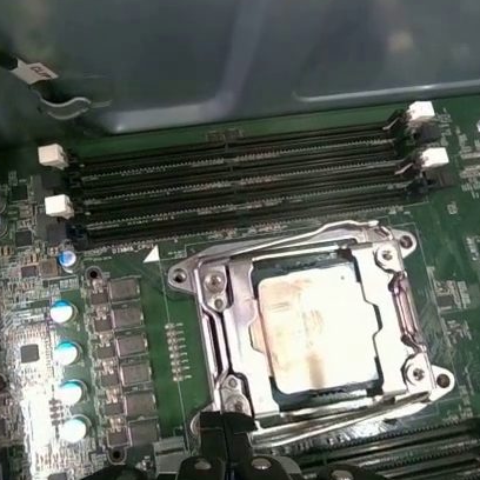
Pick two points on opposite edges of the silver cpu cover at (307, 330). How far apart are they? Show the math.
Actual span ≈ 8.2 cm
Edges: (205, 350), (413, 310)
Span in pixels = √((413 − 205)² + (350 − 310)²) = 212 px
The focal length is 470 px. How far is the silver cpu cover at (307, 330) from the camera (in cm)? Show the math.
Depth = focal length × actual span ÷ span in pixels = 470 × 8.2 ÷ 212 = 18.2 cm
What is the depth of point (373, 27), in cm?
15.6
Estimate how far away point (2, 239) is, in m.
0.180
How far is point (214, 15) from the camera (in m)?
0.142
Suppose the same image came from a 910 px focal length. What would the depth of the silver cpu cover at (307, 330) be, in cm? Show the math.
Depth = focal length × actual span ÷ span in pixels = 910 × 8.2 ÷ 212 = 35.2 cm
